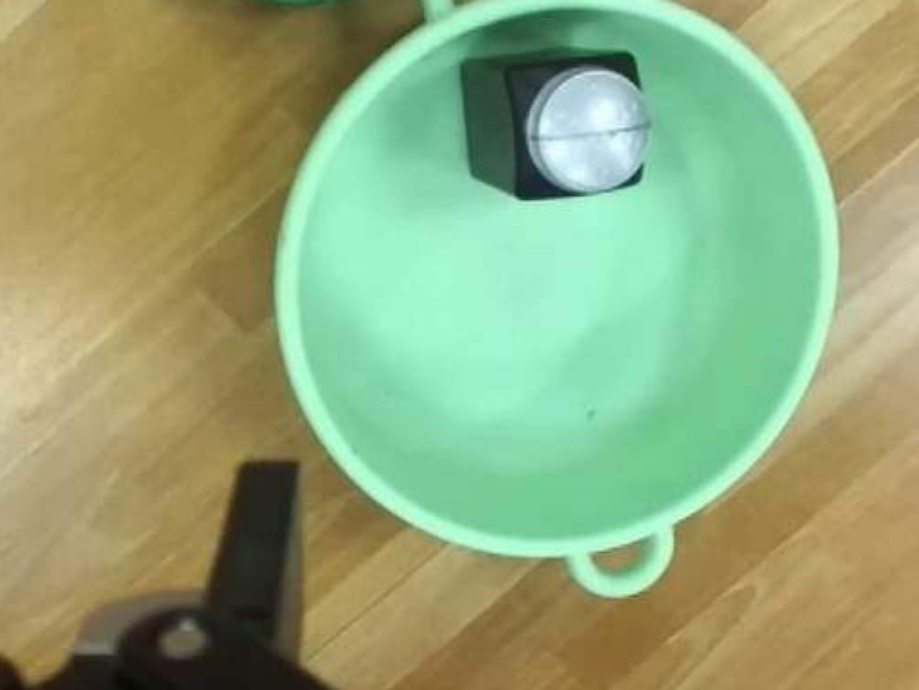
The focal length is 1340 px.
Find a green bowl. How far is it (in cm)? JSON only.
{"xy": [548, 348], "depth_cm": 41.6}
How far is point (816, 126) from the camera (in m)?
0.414
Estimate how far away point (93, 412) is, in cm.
39.6
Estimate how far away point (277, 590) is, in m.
0.127
